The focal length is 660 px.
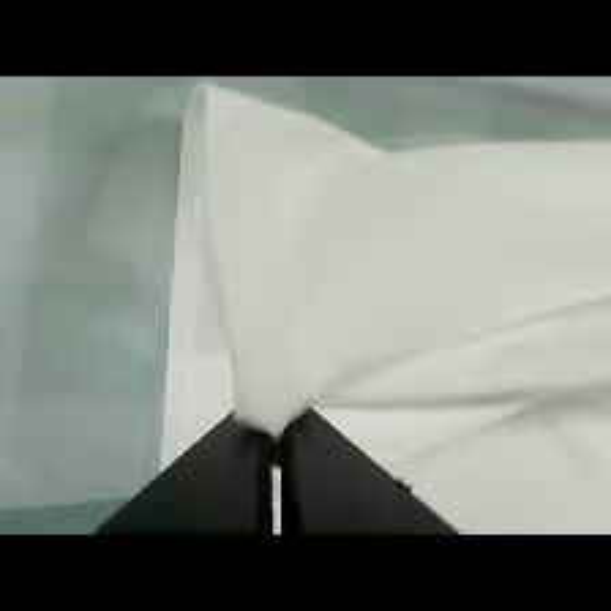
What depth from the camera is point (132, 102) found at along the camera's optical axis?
19.2cm

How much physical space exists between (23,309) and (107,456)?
0.06 meters

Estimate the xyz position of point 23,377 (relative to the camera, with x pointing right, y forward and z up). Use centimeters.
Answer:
(-8.1, 20.2, -1.9)

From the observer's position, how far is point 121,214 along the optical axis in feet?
0.66

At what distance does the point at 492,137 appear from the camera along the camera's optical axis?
25.0 cm

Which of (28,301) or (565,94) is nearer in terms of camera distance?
(28,301)

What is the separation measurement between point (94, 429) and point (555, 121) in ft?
0.69

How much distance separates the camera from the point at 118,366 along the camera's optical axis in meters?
0.21

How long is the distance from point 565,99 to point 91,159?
0.615 feet

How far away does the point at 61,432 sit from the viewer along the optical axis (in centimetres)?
21.2

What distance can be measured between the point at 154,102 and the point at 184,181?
25 mm

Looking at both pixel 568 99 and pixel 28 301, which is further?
pixel 568 99

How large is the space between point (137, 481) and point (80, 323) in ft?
0.20

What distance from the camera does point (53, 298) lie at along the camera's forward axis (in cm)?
19.9

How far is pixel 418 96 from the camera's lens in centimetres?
23.2

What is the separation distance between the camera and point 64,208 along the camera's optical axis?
0.19 metres

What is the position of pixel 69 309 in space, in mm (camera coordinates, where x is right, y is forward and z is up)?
(-66, 202, 2)

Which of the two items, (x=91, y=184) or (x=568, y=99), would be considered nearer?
(x=91, y=184)

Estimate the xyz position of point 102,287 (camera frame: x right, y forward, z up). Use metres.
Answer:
(-0.057, 0.204, 0.009)

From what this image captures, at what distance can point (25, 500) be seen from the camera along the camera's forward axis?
0.710ft

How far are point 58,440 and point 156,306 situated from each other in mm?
55
